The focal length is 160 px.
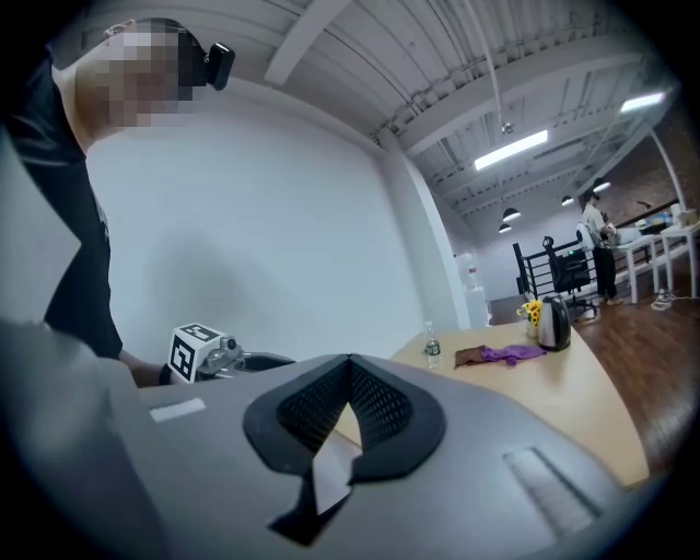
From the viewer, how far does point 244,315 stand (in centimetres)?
53.9

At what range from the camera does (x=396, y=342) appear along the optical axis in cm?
105.7

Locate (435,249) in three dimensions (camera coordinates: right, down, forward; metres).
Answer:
(0.766, -0.234, 1.393)

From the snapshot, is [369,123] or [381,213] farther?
[369,123]

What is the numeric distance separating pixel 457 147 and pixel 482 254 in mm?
4025

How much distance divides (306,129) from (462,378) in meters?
1.836

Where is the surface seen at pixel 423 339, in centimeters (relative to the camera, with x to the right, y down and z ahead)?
(52.4, 46.3, 109.4)

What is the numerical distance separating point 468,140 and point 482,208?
3813 millimetres

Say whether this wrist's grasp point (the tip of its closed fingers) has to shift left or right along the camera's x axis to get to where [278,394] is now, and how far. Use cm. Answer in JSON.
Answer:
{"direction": "left", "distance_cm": 2.2}

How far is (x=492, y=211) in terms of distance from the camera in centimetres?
438.1

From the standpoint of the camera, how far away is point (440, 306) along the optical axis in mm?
1386

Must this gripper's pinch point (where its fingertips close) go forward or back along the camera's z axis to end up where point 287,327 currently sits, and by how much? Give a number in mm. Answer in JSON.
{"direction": "forward", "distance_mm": 528}

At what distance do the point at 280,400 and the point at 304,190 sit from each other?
3.306 ft

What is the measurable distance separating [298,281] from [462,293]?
5.610 feet

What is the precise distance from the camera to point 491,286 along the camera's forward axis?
4.480 meters

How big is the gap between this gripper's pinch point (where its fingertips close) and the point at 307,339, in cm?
64.0

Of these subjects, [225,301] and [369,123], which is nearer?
[225,301]

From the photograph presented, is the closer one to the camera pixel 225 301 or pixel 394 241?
pixel 225 301

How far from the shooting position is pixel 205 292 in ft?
1.527

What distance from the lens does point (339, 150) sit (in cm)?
122.1

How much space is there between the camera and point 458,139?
6.060 feet

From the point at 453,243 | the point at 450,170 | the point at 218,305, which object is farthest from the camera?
the point at 453,243

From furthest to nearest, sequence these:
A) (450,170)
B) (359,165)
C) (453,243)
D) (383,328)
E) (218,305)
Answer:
(453,243), (450,170), (359,165), (383,328), (218,305)

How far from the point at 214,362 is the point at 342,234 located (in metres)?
0.894

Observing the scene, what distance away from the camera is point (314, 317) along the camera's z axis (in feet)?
2.383

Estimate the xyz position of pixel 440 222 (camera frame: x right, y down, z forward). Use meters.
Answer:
(1.001, -0.599, 1.683)

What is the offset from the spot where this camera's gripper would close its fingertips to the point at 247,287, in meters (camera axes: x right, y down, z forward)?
(-0.391, -0.009, 0.466)
